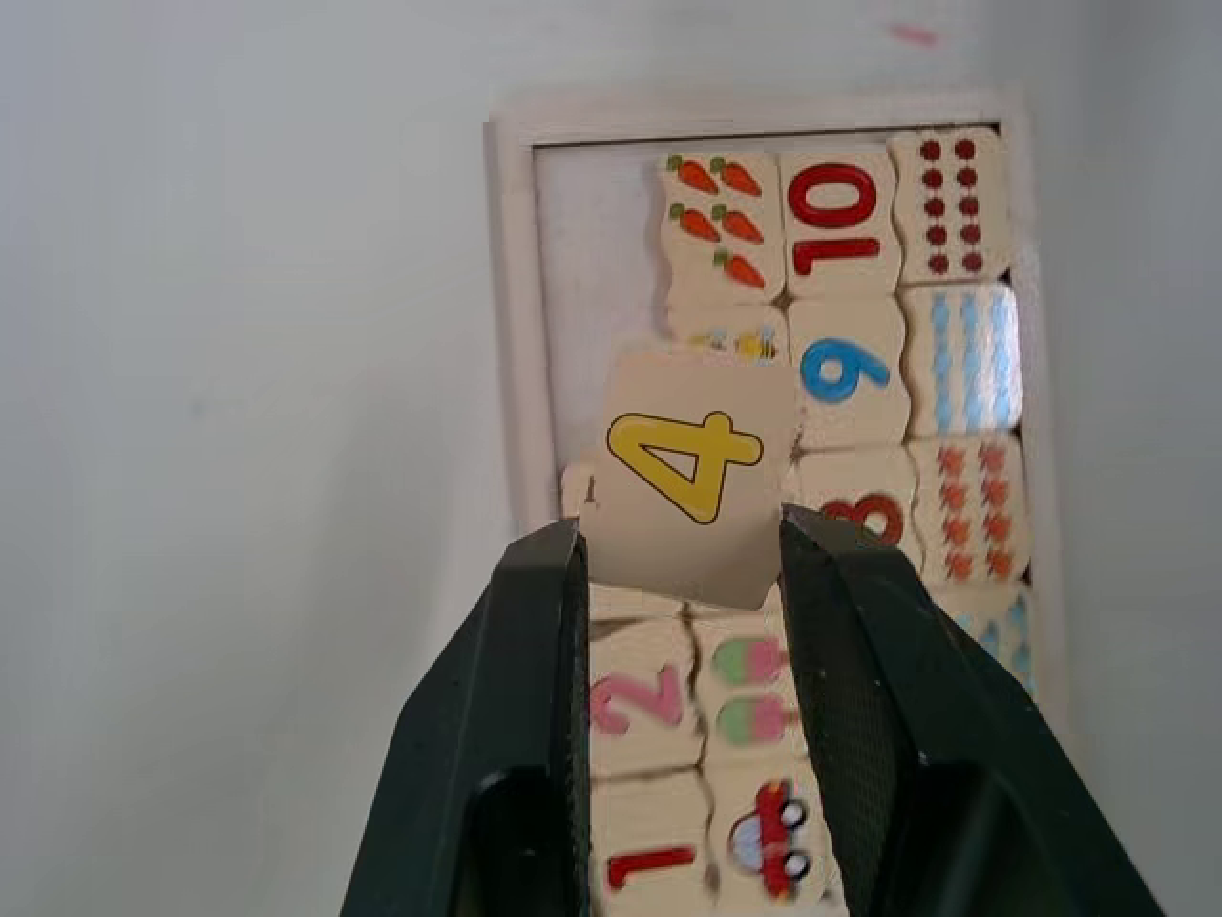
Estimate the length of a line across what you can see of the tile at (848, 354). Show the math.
Physical size ≈ 3.4 cm
Edge pixels: (844, 301), (855, 446)
Size in the image = √((855 − 844)² + (446 − 301)²) = 145 px
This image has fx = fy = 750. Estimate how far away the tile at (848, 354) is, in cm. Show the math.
Distance = focal length × physical size ÷ size in the image = 750 × 3.4 ÷ 145 = 17.6 cm
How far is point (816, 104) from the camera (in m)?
0.178
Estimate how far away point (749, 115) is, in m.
0.177
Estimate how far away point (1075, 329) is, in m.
0.183
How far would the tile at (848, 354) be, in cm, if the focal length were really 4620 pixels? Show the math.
Distance = focal length × physical size ÷ size in the image = 4620 × 3.4 ÷ 145 = 108.3 cm
